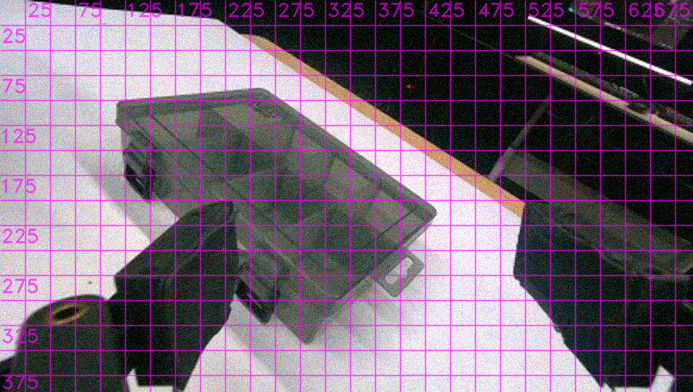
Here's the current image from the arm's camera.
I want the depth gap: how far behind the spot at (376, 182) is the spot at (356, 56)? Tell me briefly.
Close to 123.7 cm.
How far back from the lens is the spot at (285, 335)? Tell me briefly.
Estimated at 19.6 cm.
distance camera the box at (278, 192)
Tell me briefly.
Looks like 26.3 cm.
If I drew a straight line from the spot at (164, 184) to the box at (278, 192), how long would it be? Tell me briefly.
It comes to 7.6 cm.
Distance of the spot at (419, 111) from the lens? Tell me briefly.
The depth is 207.8 cm.
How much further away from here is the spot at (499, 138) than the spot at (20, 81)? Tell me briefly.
The spot at (499, 138) is 150.0 cm farther back.
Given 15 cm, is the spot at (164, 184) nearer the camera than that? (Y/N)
N
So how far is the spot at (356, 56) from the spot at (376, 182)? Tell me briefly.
Estimated: 137.0 cm.
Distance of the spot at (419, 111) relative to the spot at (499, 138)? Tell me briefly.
Roughly 49.0 cm in a straight line.
